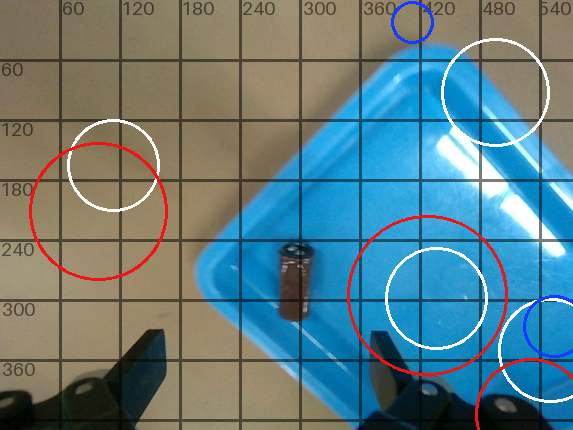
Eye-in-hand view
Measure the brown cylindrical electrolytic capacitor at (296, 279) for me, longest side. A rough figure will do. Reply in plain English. It comes to about 66 millimeters.
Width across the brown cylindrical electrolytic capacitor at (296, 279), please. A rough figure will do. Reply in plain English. Probably around 24 millimeters.
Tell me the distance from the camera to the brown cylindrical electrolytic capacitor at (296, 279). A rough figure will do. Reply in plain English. Roughly 277 millimeters from the viewpoint.
